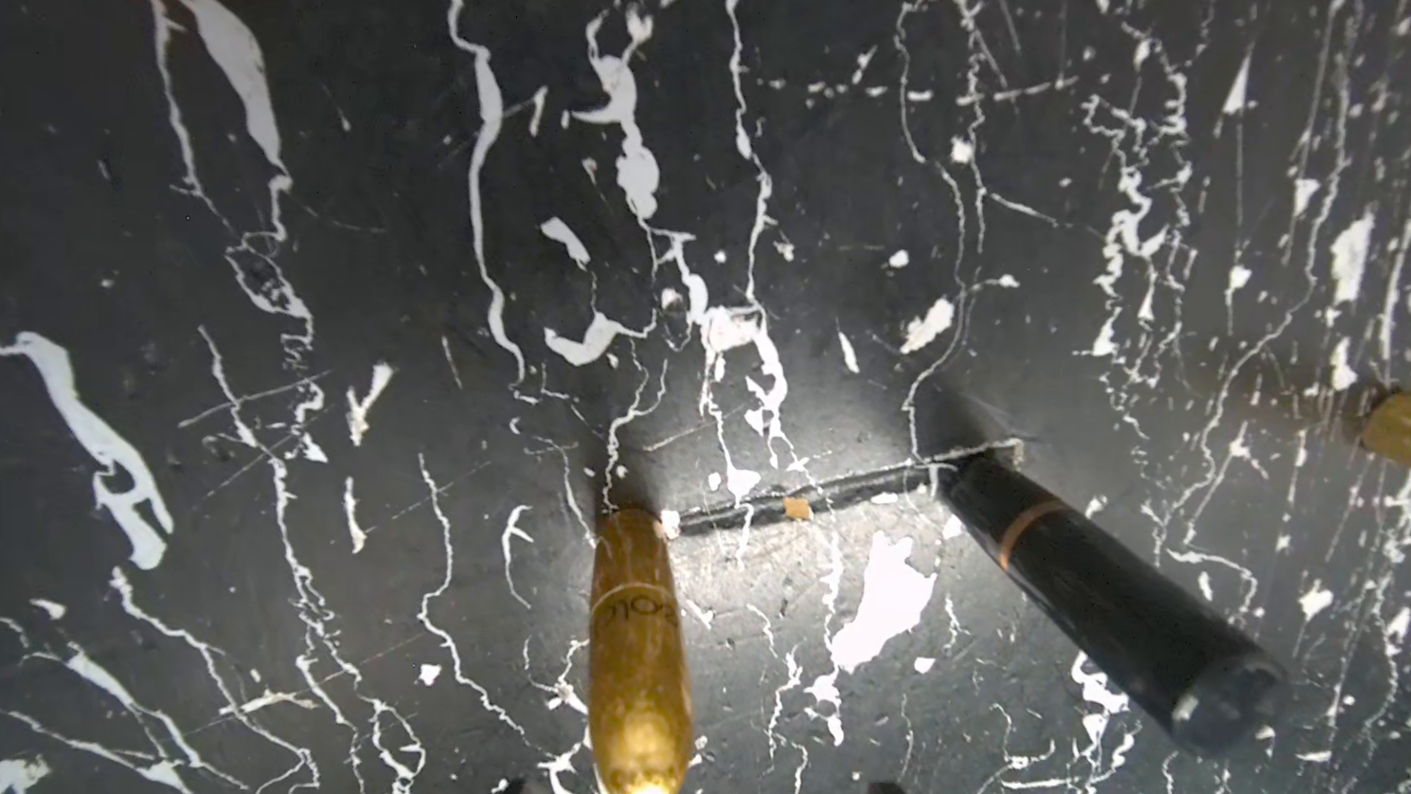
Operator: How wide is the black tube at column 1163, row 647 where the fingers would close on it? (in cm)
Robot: 1.9 centimetres
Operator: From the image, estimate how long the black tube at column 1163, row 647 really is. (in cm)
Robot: 7.9 centimetres
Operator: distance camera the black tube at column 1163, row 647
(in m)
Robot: 0.104 metres
